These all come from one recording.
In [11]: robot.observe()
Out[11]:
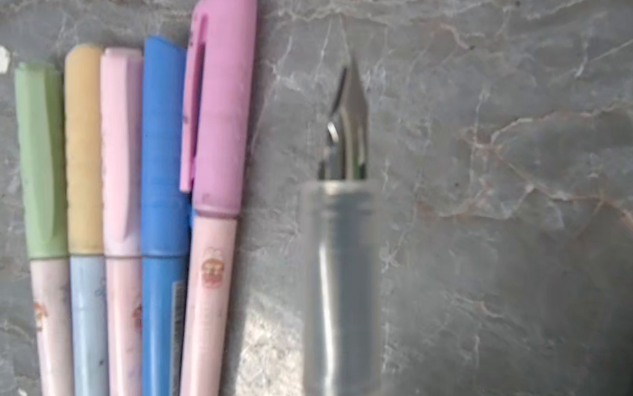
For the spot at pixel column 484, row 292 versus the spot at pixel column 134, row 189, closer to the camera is the spot at pixel column 484, row 292.
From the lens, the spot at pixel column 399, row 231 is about 12.4 centimeters away.
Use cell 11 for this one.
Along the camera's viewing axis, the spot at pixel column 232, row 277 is 14.0 centimeters out.
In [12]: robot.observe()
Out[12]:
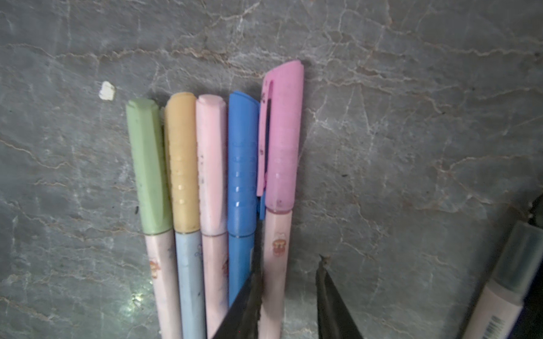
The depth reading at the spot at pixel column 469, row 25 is 7.6 centimeters.
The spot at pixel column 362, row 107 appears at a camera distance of 8.8 centimeters.
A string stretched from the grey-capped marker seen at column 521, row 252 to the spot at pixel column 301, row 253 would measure 9.0 centimeters.
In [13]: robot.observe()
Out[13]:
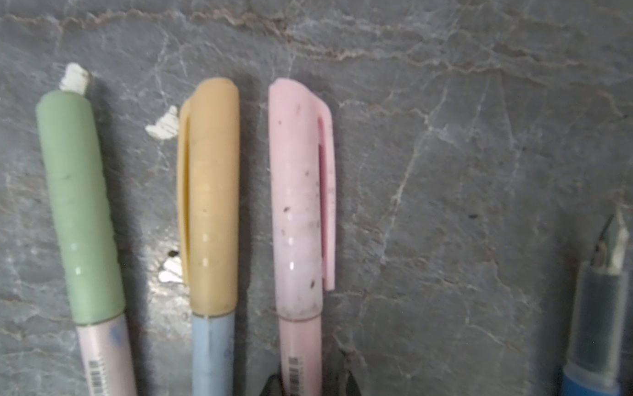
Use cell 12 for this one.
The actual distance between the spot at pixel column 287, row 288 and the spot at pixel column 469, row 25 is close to 13.6 centimeters.
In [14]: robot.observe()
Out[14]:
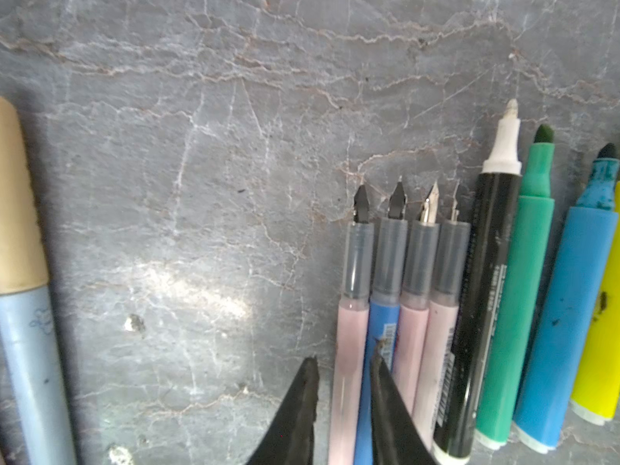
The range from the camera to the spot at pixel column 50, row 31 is 9.7 centimeters.
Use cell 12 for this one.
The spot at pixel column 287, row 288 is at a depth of 10.7 centimeters.
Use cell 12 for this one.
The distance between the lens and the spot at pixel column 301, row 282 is 10.5 centimeters.
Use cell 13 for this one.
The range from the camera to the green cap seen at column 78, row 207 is 8.1 centimeters.
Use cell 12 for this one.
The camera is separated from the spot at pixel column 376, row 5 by 8.1 centimeters.
